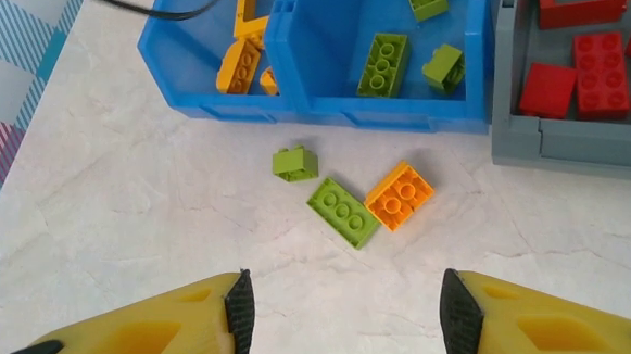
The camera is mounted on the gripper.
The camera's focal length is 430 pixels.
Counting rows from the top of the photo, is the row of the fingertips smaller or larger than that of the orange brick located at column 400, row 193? The row number is larger for the fingertips.
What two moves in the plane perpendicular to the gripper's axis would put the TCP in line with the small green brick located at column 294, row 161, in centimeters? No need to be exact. To line the gripper up with the small green brick located at column 294, row 161 in its own frame, it should move 4 centimeters to the left and 12 centimeters down.
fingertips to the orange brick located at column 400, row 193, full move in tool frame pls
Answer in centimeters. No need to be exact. Using the gripper's own axes, the move from the fingertips to the orange brick located at column 400, row 193 is 5 centimeters to the right, 12 centimeters down and 21 centimeters forward.
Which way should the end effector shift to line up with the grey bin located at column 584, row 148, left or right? Measured against the claw, the grey bin located at column 584, row 148 lies right.
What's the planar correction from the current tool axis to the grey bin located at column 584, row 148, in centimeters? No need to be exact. The alignment correction needed for the grey bin located at column 584, row 148 in the tool frame is 15 centimeters to the right and 6 centimeters down.
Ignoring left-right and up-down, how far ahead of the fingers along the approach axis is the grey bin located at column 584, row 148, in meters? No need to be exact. Depth-wise, along the approach, the grey bin located at column 584, row 148 lies in front of the fingers by 0.17 meters.
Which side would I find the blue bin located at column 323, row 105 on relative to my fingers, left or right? With the gripper as reference, the blue bin located at column 323, row 105 sits to the left.
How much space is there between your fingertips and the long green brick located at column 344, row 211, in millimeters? The gap between the jaw tips and the long green brick located at column 344, row 211 is about 275 millimeters.
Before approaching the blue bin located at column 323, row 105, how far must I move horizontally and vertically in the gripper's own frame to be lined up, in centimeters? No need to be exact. To center the blue bin located at column 323, row 105 on the tool axis, the gripper moves 2 centimeters to the left and 6 centimeters down.
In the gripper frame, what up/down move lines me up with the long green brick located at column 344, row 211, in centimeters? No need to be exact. The up/down move of the end effector in its own frame that lines it up with the long green brick located at column 344, row 211 is 15 centimeters down.
